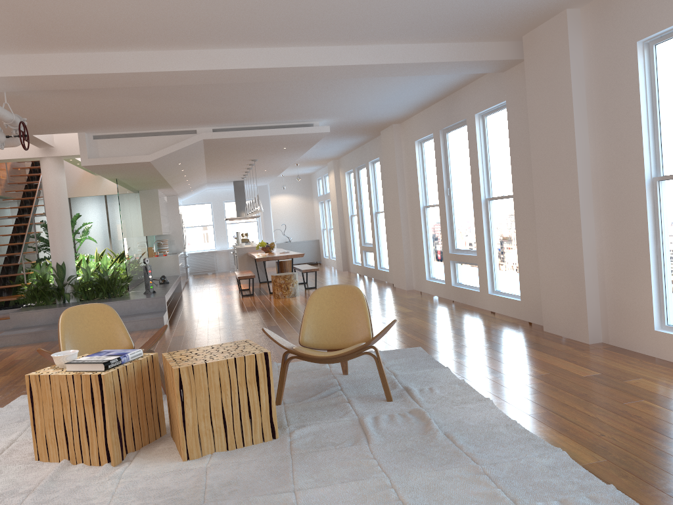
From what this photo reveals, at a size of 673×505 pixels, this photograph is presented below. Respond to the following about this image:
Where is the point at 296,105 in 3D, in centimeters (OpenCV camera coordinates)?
(-50, -183, 724)

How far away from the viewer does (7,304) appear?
902 centimetres

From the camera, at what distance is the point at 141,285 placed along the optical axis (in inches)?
425

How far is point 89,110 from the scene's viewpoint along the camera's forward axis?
651cm

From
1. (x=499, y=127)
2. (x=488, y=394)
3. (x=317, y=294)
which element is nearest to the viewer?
(x=488, y=394)

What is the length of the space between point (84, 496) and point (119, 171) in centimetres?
674

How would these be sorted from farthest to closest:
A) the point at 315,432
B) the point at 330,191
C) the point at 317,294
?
the point at 330,191
the point at 317,294
the point at 315,432

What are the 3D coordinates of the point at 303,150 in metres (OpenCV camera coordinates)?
(-0.58, -1.80, 10.24)

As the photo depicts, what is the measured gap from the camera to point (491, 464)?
2.77m

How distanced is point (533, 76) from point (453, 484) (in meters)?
4.02

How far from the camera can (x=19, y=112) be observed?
631cm

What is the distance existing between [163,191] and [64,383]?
413 inches

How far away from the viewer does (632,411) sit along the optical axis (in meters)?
3.32

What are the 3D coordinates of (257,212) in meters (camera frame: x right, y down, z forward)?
(-1.48, -0.76, 11.00)

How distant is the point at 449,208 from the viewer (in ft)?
26.1

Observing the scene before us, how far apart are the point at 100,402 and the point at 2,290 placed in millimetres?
7315

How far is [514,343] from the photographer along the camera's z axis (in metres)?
5.21

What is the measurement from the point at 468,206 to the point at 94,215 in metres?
8.98

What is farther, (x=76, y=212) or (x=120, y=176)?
(x=76, y=212)

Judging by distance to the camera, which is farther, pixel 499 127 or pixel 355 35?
pixel 499 127

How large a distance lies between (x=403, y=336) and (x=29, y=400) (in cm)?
358

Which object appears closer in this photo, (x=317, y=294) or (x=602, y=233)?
(x=317, y=294)

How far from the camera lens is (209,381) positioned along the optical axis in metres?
3.22
